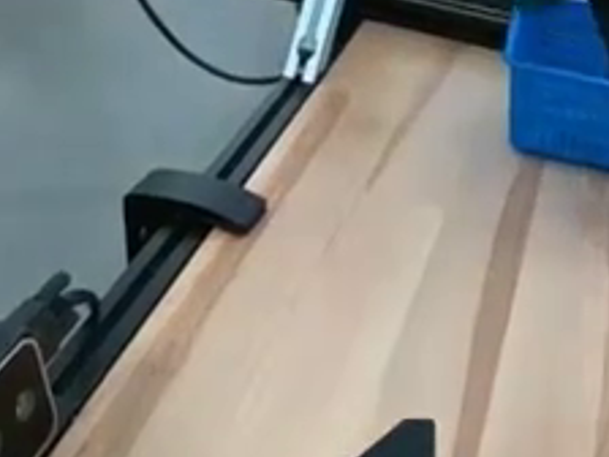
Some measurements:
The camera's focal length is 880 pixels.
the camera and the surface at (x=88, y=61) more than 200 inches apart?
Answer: Nope
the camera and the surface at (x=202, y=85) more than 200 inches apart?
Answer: Nope
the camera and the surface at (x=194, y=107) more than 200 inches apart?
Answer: Nope
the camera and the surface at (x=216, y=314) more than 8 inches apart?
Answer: Yep
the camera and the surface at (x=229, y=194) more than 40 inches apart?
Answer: Nope
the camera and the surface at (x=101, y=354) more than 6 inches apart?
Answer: Yep
